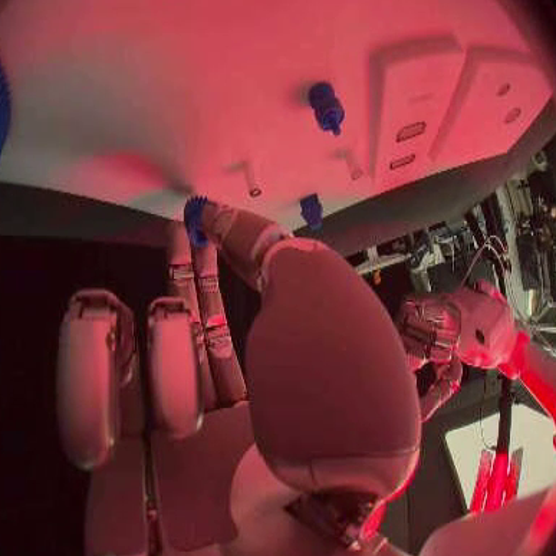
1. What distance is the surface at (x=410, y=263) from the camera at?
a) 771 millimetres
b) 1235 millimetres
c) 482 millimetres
b) 1235 millimetres
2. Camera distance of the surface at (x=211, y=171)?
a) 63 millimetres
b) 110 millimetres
b) 110 millimetres
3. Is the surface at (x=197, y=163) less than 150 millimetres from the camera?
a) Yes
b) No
a) Yes
